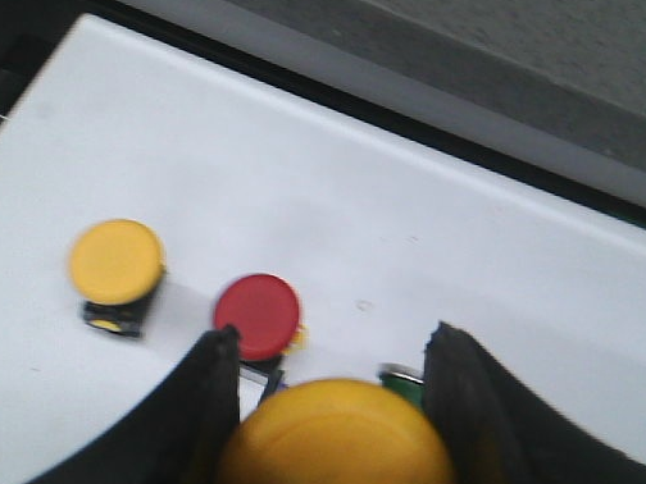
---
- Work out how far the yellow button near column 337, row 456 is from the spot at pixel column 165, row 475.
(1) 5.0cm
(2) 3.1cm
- 2
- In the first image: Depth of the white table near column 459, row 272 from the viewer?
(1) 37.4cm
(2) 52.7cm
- 1
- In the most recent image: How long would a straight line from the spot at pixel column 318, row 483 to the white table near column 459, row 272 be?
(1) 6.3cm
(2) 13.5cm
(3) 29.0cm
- 3
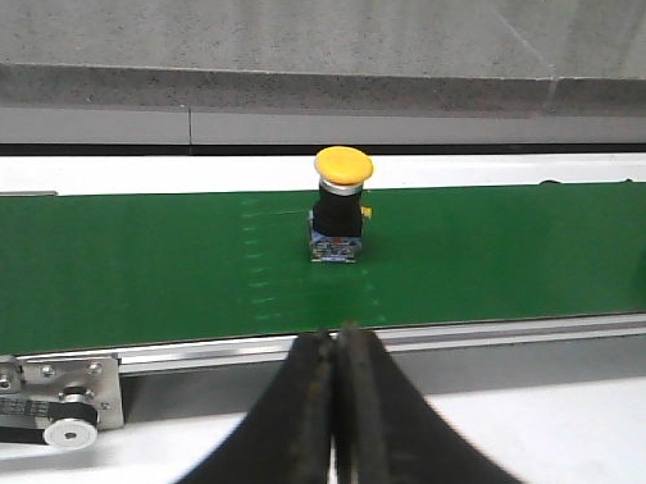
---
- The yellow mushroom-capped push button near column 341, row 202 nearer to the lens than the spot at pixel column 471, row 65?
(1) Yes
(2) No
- 1
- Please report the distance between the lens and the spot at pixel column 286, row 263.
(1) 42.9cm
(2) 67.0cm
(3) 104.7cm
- 1
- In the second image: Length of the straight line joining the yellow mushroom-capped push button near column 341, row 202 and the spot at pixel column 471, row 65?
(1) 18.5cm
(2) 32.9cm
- 2
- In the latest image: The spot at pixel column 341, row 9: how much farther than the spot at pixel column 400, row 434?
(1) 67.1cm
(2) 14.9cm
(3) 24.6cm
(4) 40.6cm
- 1
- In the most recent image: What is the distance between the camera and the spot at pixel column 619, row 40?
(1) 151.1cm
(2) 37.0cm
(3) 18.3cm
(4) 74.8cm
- 4
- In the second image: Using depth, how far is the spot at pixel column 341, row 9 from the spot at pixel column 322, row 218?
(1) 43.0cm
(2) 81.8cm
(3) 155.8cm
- 1
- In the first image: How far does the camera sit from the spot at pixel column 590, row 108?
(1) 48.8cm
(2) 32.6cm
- 2
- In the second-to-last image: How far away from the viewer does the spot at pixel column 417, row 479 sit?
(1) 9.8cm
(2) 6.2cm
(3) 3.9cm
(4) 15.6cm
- 1
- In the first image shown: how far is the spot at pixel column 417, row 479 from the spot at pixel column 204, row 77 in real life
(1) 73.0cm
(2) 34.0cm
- 2
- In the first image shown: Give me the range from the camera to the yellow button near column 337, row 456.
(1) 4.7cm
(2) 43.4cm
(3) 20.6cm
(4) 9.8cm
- 4
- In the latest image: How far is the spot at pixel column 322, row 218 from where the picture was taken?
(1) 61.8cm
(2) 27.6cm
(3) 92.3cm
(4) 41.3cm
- 4
